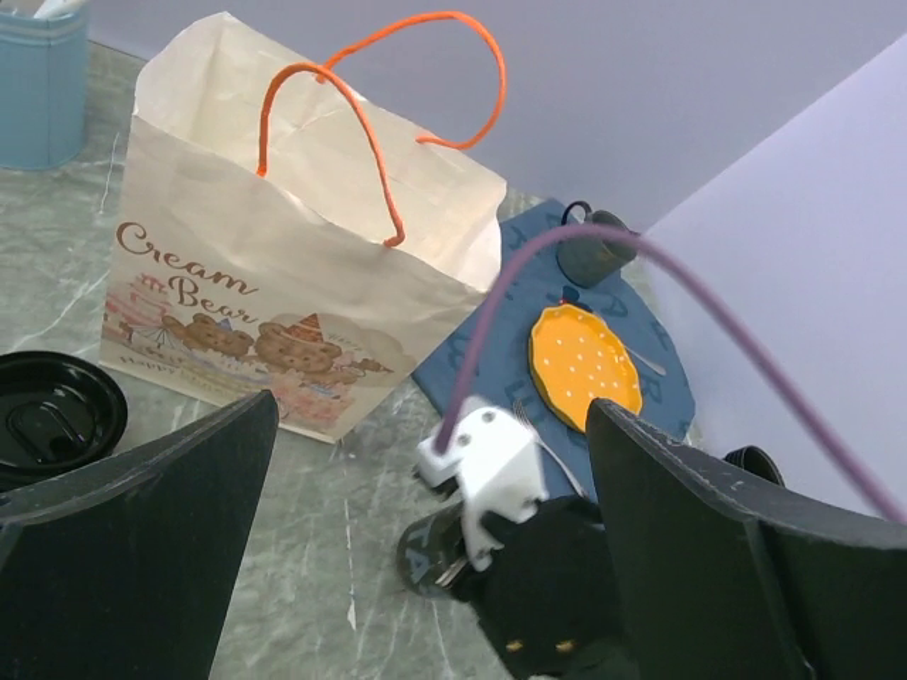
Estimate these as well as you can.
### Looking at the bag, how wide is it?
8.6 inches

